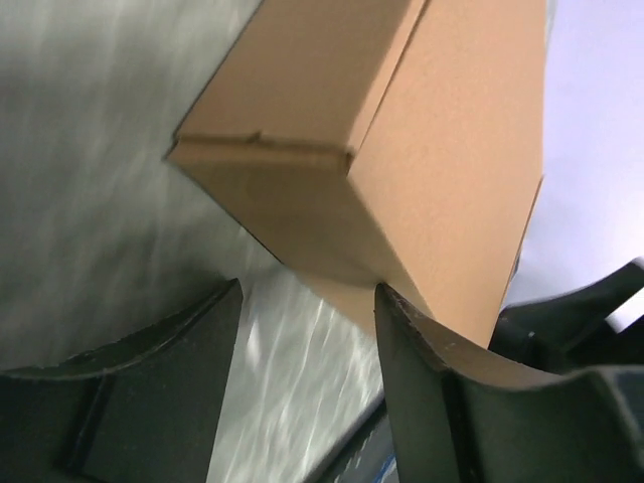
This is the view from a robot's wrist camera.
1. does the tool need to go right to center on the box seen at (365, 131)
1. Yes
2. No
1
